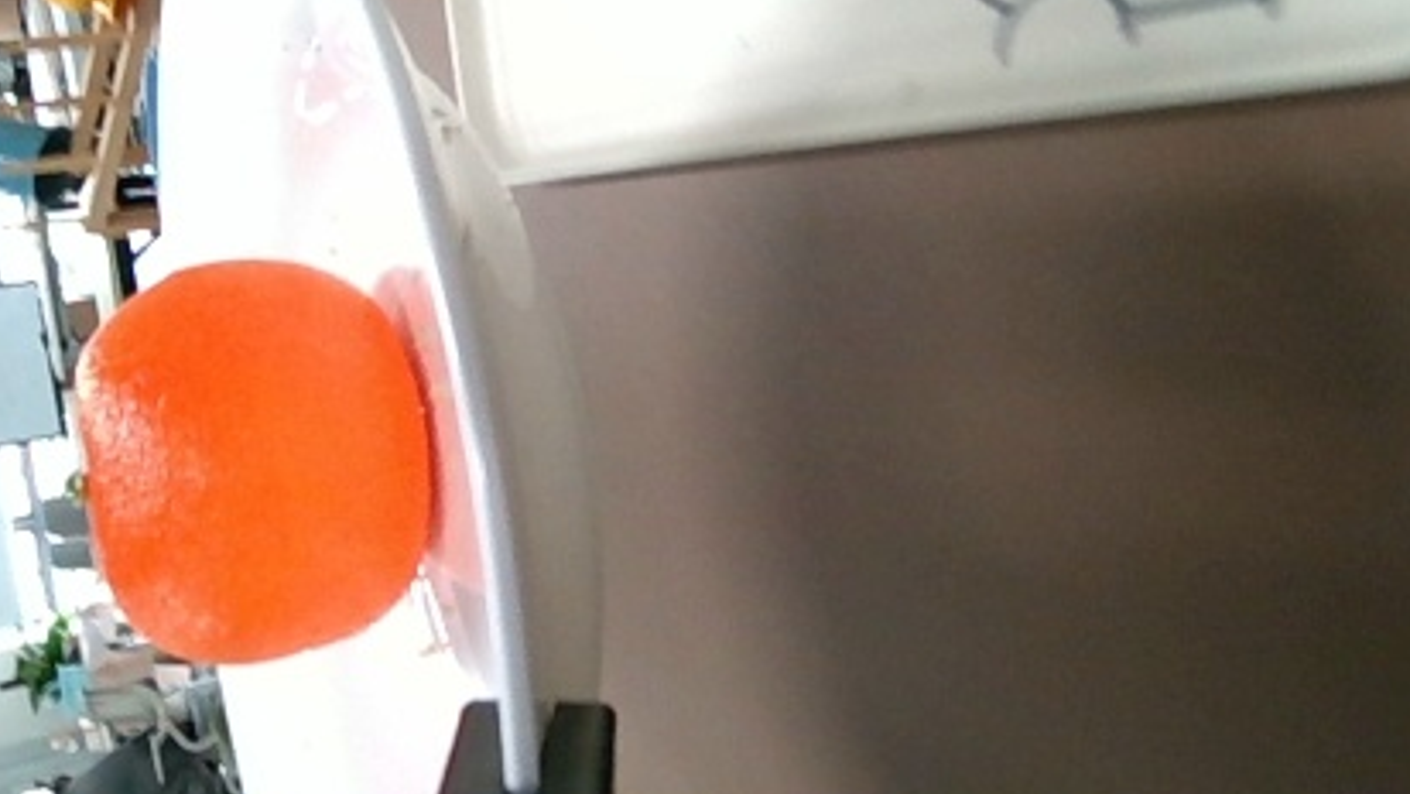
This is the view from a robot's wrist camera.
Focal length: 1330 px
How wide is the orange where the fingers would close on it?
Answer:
54 mm.
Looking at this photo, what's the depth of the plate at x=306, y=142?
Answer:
246 mm.
